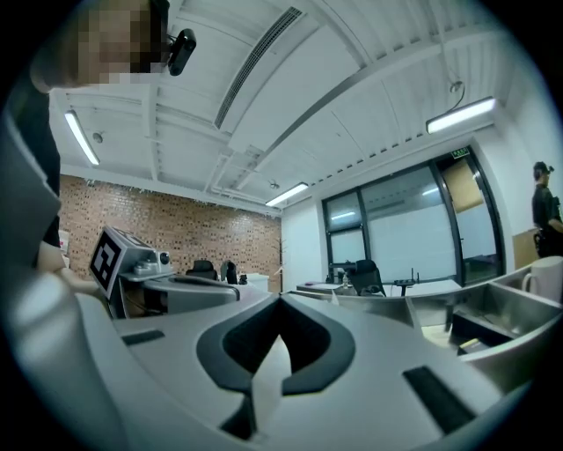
The photo places the point at x=267, y=193 at a depth of 11.7 feet.
The distance from the camera to the point at x=336, y=208 is 10.3 feet.
The point at x=276, y=260 lies at roughly 13.2 feet from the camera.
Ranking the point at x=223, y=158 and the point at x=321, y=173 by depth, the farther comes out as the point at x=321, y=173.
As far as I can tell, the point at x=173, y=256 is 8.0 feet from the camera.
The depth of the point at x=361, y=283 is 4.9 feet.
